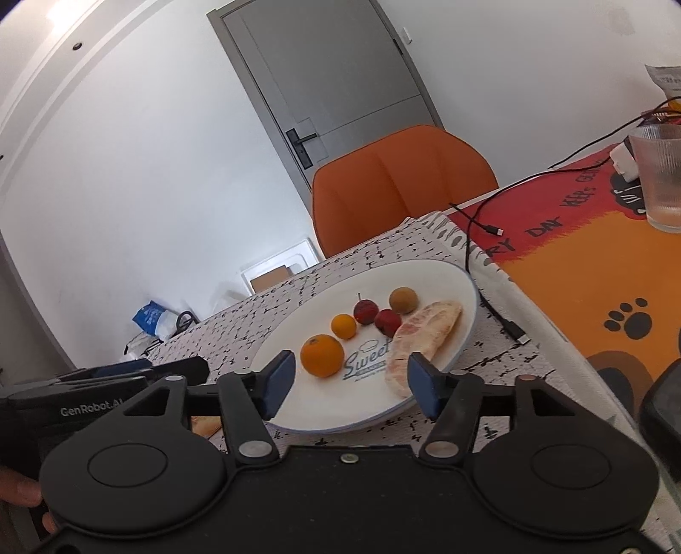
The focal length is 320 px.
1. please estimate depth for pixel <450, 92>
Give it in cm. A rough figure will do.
123 centimeters
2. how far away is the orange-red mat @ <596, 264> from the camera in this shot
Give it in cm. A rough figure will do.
23 centimeters
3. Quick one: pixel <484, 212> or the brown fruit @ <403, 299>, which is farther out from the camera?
Pixel <484, 212>
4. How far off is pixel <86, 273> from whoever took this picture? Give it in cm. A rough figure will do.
177 centimeters
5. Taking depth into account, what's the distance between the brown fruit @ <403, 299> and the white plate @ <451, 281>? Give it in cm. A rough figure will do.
5 centimeters
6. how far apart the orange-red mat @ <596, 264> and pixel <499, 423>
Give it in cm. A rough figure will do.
19 centimeters
